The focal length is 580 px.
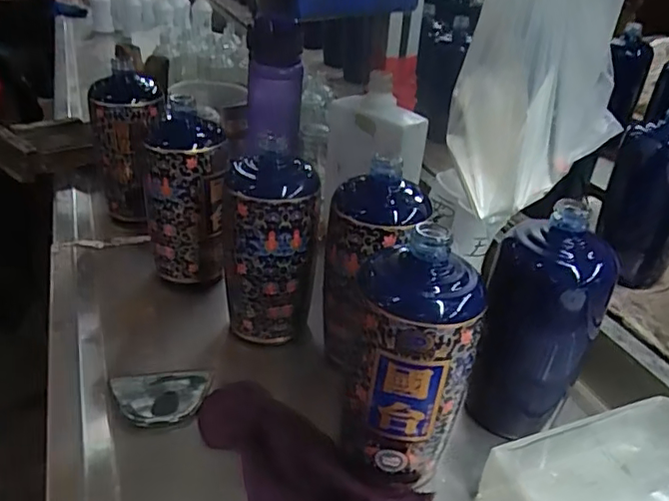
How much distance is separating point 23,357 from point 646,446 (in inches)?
53.40

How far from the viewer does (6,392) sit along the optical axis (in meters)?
1.370

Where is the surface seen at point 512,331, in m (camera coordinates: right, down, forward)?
(0.139, 0.064, 0.452)

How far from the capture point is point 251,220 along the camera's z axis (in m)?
0.474

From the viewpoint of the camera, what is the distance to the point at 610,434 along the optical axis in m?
0.416

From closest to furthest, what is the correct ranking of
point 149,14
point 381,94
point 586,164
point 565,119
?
point 565,119 < point 381,94 < point 586,164 < point 149,14

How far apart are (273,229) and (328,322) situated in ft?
0.327

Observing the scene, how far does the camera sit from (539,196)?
53.8cm

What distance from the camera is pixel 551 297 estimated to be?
1.381 ft

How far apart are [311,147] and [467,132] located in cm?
38.3

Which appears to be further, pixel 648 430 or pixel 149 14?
pixel 149 14

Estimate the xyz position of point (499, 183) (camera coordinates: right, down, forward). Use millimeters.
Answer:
(133, -54, 466)

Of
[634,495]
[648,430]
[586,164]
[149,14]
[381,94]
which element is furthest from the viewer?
[149,14]

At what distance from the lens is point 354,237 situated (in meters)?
0.446

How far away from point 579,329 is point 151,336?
41.3 centimetres

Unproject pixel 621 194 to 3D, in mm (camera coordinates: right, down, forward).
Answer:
(299, -59, 602)

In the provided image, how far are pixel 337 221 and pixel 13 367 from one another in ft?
4.010

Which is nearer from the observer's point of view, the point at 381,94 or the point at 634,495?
the point at 634,495

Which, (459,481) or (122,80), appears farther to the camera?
(122,80)

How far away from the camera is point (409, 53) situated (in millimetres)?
663

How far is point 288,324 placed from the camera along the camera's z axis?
0.527 metres

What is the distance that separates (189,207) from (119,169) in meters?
0.179

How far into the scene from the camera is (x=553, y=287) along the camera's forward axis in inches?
16.39
